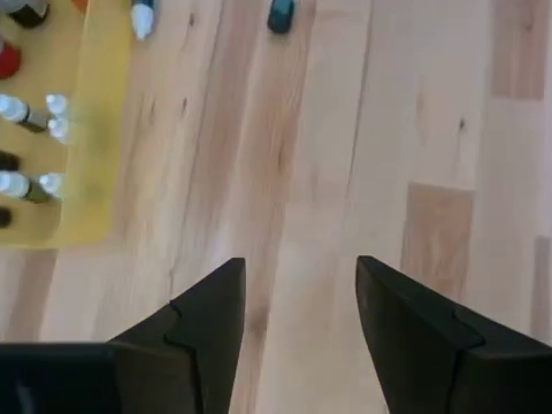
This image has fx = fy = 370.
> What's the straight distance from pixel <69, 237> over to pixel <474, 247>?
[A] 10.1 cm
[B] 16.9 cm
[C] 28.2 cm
C
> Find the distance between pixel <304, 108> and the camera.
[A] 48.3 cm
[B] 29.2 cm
B
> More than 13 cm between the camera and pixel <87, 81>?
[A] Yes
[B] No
A
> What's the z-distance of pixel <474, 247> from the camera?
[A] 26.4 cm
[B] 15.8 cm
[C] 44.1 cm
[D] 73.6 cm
A
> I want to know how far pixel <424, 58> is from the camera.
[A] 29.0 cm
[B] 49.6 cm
A
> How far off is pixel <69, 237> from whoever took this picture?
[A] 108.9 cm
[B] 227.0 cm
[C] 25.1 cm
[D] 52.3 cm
C
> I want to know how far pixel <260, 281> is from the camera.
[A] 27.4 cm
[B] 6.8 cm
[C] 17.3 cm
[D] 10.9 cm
A
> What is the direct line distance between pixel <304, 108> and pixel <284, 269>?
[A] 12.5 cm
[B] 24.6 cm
A
